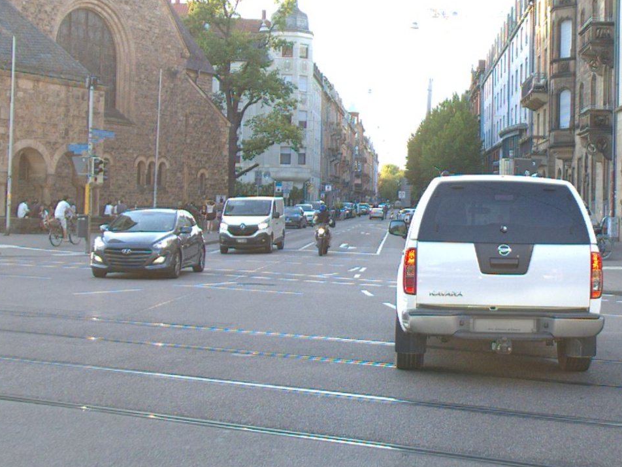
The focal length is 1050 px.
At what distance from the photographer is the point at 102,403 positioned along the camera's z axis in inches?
337

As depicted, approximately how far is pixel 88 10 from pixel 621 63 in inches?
1304

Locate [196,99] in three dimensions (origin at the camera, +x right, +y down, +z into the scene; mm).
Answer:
(-7731, -8777, 73348)

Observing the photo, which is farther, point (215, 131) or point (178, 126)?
point (215, 131)

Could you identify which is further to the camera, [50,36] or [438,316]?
[50,36]

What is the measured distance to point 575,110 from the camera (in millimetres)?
54619

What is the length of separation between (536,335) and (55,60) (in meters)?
45.9

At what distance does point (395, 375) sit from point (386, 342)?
252 cm

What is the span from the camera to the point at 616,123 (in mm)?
43529

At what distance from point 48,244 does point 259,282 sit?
19.2 m

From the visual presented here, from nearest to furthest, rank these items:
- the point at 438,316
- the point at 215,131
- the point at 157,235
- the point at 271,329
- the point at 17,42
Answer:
the point at 438,316, the point at 271,329, the point at 157,235, the point at 17,42, the point at 215,131

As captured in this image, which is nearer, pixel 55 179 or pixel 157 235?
pixel 157 235

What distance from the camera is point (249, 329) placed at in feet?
44.3

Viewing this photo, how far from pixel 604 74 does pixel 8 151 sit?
26610mm

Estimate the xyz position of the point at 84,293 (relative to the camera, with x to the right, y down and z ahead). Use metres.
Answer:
(-3.96, 1.00, 19.31)

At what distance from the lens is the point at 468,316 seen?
8674 millimetres

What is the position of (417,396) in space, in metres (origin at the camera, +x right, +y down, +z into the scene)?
(0.88, 1.28, 8.67)

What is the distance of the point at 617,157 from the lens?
43440 millimetres

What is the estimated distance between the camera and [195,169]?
7345cm

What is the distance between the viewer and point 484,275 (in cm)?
863

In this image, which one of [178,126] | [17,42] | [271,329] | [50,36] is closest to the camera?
[271,329]

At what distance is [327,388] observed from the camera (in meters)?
9.18

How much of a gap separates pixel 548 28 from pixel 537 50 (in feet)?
16.7
